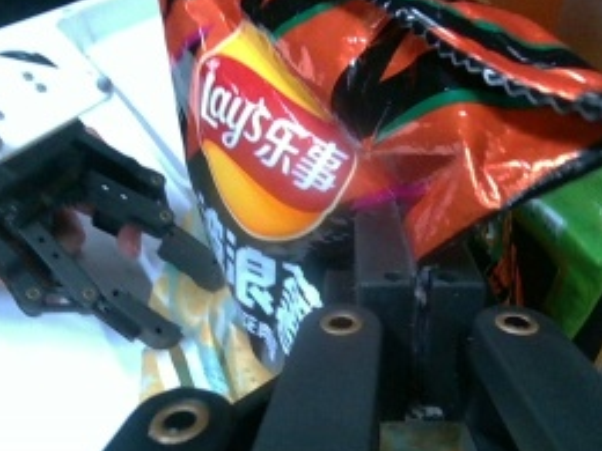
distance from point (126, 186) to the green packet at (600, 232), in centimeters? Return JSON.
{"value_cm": 23.4}
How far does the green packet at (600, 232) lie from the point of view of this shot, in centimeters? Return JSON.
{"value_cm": 12.0}
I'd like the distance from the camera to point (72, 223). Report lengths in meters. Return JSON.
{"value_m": 0.295}
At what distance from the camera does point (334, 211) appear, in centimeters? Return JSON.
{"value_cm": 12.1}
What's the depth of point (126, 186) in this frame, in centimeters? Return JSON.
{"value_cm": 28.0}
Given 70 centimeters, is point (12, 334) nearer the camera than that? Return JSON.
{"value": true}
